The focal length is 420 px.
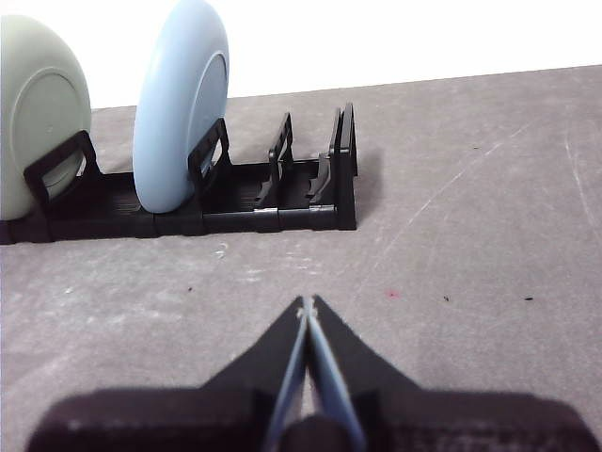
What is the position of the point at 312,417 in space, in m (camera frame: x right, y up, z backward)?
(0.001, -0.050, -0.111)

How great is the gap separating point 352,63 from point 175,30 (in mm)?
469

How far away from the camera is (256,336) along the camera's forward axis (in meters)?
0.286

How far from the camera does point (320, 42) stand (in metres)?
0.713

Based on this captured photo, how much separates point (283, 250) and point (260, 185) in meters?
0.118

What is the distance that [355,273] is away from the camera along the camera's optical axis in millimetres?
327

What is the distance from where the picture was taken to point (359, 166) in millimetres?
481

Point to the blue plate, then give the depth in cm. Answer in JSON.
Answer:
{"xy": [179, 104], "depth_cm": 31.7}

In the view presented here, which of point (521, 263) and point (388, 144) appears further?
point (388, 144)

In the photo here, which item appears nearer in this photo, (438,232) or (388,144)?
(438,232)

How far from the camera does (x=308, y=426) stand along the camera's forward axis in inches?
4.35

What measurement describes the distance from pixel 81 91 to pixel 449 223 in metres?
0.400

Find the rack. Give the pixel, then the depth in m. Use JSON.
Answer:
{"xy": [282, 202], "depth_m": 0.407}

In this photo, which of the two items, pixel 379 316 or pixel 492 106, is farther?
pixel 492 106

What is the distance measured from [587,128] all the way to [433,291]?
330 mm

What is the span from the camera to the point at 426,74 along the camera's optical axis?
2.345 ft

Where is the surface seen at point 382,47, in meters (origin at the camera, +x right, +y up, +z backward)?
(0.122, 0.293, -0.704)

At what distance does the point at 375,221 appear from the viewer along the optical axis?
0.383m

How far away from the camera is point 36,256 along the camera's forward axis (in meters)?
0.407
